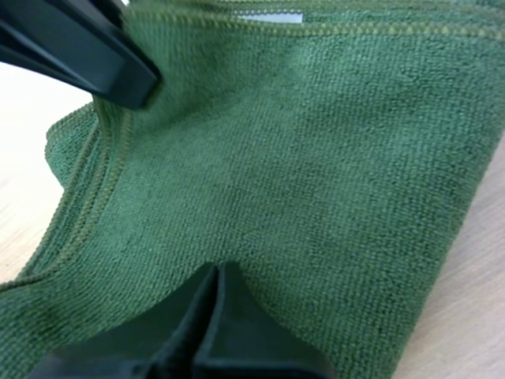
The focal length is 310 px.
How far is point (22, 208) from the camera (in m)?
0.199
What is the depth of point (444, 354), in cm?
11.6
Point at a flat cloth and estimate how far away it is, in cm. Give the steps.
Position in the image: (316, 158)
Edges: (65, 189), (476, 189)
Size in the image = 476 - 65 = 411 px
Actual size ≈ 17.0 cm
Distance from the camera = focal length · actual size / size in the image = 310 · 17.0 / 411 = 12.8 cm
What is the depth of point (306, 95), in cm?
12.1
